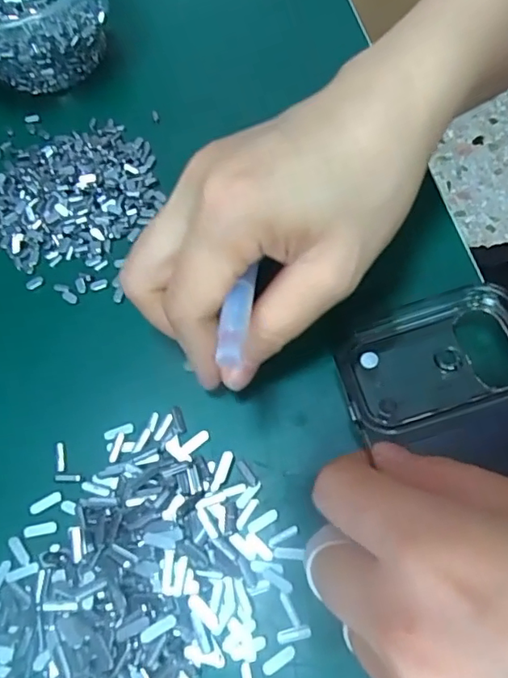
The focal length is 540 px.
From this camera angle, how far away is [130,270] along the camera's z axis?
0.198m

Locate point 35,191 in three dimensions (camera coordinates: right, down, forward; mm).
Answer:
(-107, -73, 277)

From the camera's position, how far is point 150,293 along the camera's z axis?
0.658 ft

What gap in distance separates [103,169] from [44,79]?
79 millimetres

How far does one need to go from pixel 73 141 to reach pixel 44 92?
0.051 meters

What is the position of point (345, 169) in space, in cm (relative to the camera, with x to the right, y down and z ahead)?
(3.2, -5.6, 17.5)

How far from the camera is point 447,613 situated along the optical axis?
0.378 feet

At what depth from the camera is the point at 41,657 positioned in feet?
0.611

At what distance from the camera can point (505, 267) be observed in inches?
16.73

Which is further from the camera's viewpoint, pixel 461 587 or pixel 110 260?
pixel 110 260

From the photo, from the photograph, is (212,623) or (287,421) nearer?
(212,623)

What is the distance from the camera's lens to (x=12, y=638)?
0.194 metres

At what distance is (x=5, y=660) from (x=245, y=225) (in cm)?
16.7

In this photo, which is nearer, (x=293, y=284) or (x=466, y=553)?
(x=466, y=553)

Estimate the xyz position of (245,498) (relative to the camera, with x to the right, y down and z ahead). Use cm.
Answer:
(-0.1, 6.1, 20.5)

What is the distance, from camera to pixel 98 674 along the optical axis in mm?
181

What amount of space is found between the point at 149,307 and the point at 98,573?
0.094 metres

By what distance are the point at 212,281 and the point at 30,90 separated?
0.713ft

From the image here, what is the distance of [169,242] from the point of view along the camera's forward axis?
19.0 centimetres

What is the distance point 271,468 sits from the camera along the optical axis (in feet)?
0.689

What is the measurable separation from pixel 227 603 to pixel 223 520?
0.027 m

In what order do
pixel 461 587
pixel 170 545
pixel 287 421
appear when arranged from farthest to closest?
pixel 287 421 > pixel 170 545 > pixel 461 587

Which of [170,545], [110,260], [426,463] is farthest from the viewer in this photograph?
[110,260]
